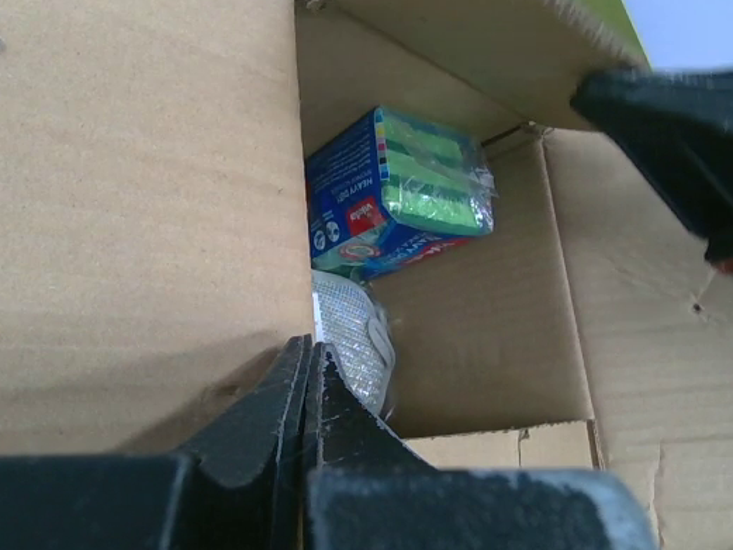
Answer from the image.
Guess how far the spot at pixel 510,97 is from the lens.
269 mm

What's the distance to the spot at pixel 391,363 from the camera position?
362 mm

Tell me if the spot at pixel 89,415 is nearer to the camera than 46 mm.
no

I want to know how far the spot at pixel 692,522 is from the camera.
262 mm

Along the viewing direction, how far away is the spot at pixel 412,42?
223 mm

